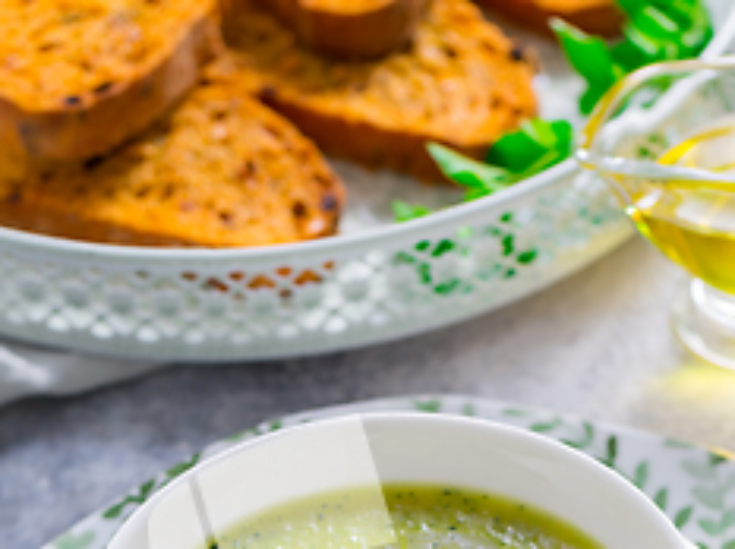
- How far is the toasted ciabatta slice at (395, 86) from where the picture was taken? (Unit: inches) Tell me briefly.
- 25.5 in from the camera.
